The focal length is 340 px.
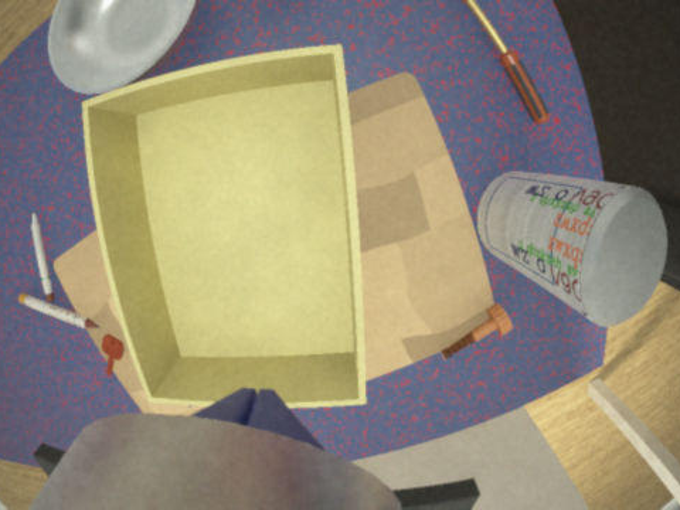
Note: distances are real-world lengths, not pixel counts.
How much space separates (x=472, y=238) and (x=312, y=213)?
11.6 centimetres

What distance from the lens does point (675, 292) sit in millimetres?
1026

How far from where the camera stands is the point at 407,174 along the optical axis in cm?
22.0

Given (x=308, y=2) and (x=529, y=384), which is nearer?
(x=308, y=2)

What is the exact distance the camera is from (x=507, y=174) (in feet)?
0.687

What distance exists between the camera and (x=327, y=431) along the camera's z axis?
10.94 inches

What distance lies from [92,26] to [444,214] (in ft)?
1.012

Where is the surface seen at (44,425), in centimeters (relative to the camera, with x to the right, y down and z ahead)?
(-39.3, 23.5, 28.7)

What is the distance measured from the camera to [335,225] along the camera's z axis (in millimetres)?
224

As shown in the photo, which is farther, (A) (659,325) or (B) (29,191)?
(A) (659,325)

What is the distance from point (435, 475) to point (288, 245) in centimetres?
51.8

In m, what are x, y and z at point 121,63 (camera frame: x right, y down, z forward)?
(-0.160, -0.145, 0.185)

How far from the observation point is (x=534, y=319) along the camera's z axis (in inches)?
10.00

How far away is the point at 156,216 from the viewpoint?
21.8 centimetres

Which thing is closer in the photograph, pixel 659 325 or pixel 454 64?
pixel 454 64

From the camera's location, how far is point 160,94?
0.163m

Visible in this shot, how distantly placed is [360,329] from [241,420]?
10.6 cm
